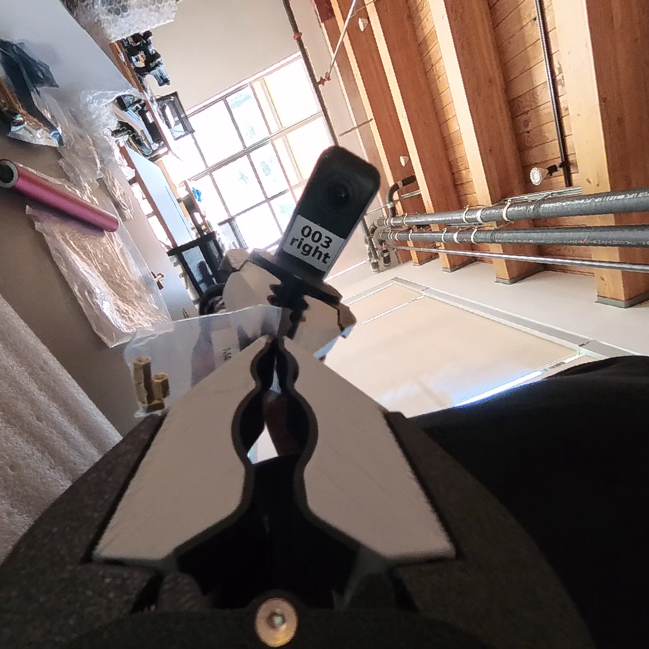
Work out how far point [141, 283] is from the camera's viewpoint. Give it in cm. Looking through the camera, point [141, 283] is about 45.4cm away.
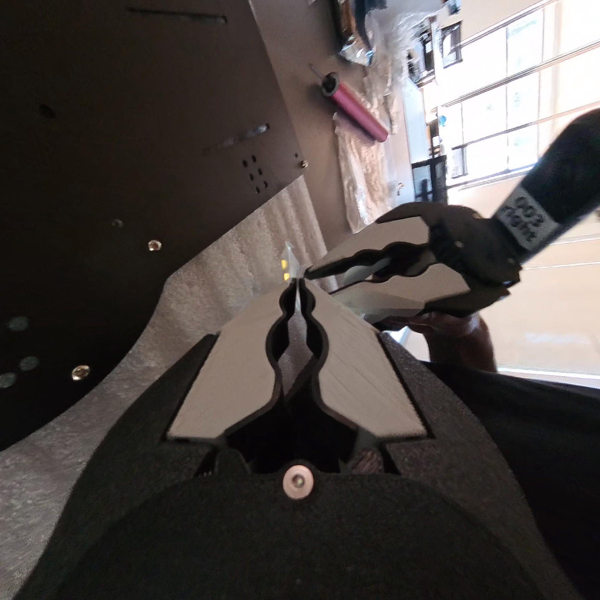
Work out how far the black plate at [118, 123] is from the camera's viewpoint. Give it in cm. Looking through the camera, the black plate at [118, 123] is about 11.1cm away.
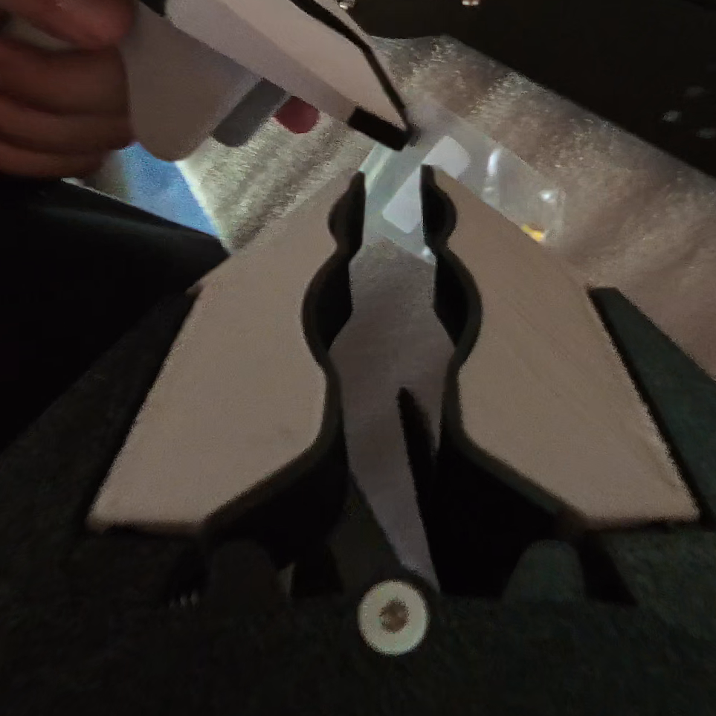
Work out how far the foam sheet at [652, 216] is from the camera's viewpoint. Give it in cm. Looking through the camera, the foam sheet at [652, 216] is about 14.9cm away.
